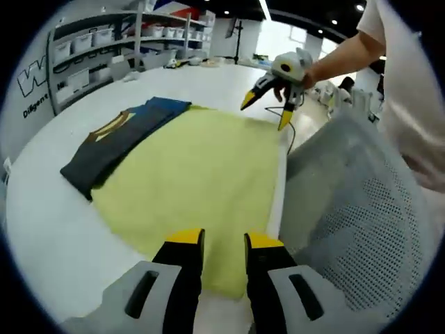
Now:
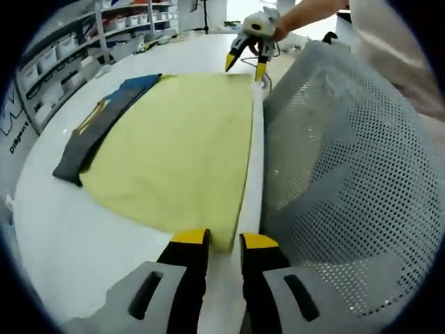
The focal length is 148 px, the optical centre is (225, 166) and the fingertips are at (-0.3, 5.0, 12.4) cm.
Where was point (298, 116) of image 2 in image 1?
[320, 185]
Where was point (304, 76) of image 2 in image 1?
[331, 143]
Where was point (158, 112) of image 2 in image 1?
[184, 147]
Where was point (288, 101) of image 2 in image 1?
[311, 164]
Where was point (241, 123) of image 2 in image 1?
[265, 178]
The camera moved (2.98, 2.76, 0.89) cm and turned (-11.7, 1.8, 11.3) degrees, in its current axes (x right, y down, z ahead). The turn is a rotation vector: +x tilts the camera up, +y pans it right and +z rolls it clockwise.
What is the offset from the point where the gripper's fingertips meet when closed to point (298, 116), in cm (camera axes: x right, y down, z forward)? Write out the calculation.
Same point in image 1: (320, 185)
Lens distortion: too large to triangulate
Estimated depth ≈ 16.8 cm
Right of the camera ≈ 9.5 cm
Down from the camera ≈ -6.5 cm
From the fingertips = (right, down, depth) − fingertips = (9.5, -6.5, 16.8) − (-0.3, 5.0, 12.4) = (9.8, -11.5, 4.4) cm
Is that point where the fingertips would close? no
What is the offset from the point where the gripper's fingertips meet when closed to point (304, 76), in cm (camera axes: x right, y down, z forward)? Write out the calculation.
Same point in image 1: (331, 143)
Lens distortion: too large to triangulate
Estimated depth ≈ 17.0 cm
Right of the camera ≈ 11.9 cm
Down from the camera ≈ -13.6 cm
From the fingertips = (right, down, depth) − fingertips = (11.9, -13.6, 17.0) − (-0.3, 5.0, 12.4) = (12.2, -18.6, 4.6) cm
Is that point where the fingertips would close? no
